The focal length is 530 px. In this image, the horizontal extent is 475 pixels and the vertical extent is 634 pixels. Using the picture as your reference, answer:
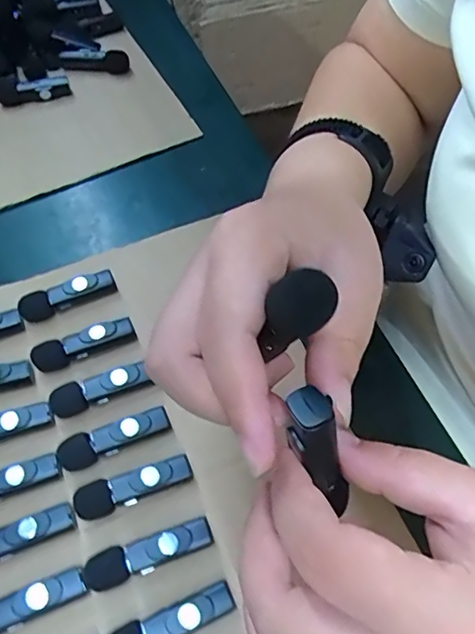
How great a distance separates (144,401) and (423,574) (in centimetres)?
22.1

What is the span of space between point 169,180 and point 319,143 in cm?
18.4

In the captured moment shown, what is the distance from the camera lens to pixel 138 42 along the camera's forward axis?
1.725 ft

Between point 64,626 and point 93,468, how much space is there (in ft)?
0.260

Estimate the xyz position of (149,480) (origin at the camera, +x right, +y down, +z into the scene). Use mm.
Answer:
(-48, 89, 290)

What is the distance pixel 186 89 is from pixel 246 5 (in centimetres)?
27.4

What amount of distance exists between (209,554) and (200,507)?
0.026 metres

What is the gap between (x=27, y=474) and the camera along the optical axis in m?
0.293

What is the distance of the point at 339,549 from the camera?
0.146 meters

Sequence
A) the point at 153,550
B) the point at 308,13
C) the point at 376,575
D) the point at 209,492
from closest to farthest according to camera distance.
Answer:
the point at 376,575, the point at 153,550, the point at 209,492, the point at 308,13

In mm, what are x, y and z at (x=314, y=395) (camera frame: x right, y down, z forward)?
(25, 25, 170)

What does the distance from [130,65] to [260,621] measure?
0.492 m

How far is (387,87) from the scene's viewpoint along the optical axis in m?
0.345

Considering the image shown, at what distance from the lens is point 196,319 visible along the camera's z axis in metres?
0.180

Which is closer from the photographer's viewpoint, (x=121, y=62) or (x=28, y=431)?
(x=28, y=431)

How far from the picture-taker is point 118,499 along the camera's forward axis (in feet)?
0.952

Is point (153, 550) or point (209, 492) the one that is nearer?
point (153, 550)

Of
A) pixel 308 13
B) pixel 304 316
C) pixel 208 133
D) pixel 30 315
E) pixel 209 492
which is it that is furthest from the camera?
pixel 308 13

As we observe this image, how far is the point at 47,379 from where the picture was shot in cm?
34.0

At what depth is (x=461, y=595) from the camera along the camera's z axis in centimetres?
13.8

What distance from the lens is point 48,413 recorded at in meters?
0.319

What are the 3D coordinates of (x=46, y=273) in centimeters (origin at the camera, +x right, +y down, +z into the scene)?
(-13.9, -3.2, 38.9)

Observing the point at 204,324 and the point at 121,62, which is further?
the point at 121,62
